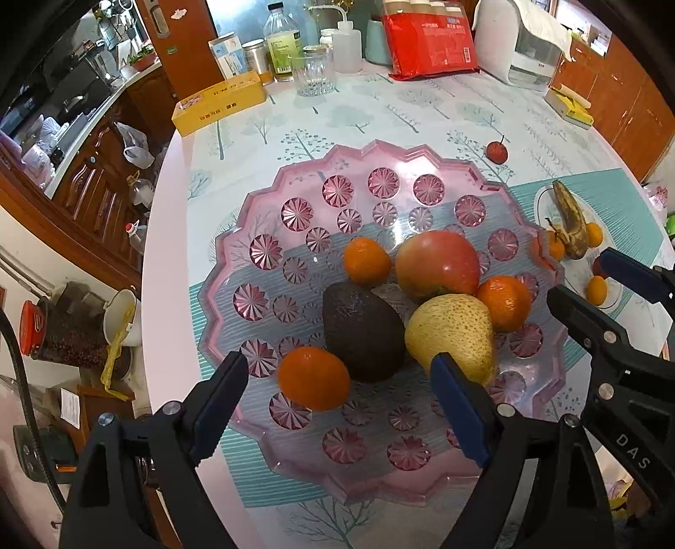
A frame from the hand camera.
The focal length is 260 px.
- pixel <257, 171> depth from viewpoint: 30.3cm
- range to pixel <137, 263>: 103.5cm
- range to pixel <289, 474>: 11.6cm
